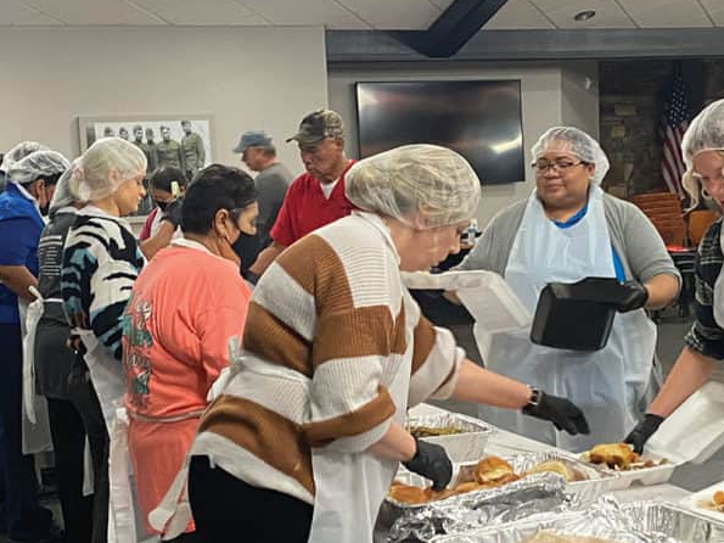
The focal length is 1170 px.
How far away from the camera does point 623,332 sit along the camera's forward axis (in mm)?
3114

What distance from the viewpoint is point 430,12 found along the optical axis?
9.79 m

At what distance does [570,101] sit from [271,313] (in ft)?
34.2

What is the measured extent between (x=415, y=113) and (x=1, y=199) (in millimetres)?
7100

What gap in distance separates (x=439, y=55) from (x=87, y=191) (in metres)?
7.29

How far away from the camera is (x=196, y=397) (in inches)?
100

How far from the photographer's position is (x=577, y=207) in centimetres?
314

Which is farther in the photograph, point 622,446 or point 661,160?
point 661,160

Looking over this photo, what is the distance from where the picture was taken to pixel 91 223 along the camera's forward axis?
3177mm

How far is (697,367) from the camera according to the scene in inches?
102

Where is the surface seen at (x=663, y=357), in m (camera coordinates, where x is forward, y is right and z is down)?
(8.25, 2.14, 0.61)

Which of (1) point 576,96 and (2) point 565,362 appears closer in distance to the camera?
(2) point 565,362

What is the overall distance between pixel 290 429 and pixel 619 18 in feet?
30.9

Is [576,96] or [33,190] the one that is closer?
[33,190]

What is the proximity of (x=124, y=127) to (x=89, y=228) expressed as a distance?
6360mm

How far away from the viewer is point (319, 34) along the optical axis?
9.85m

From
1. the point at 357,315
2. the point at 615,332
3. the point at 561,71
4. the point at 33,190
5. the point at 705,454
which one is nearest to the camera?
the point at 357,315

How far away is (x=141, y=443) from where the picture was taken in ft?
8.49

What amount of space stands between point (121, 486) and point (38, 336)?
1.35 m

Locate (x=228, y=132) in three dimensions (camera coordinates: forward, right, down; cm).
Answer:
(964, -109, -113)

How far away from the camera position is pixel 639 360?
3.15m

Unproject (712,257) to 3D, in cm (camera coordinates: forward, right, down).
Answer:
(250, 75, -3)

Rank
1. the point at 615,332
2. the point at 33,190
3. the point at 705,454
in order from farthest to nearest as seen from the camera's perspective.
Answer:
the point at 33,190 > the point at 615,332 > the point at 705,454
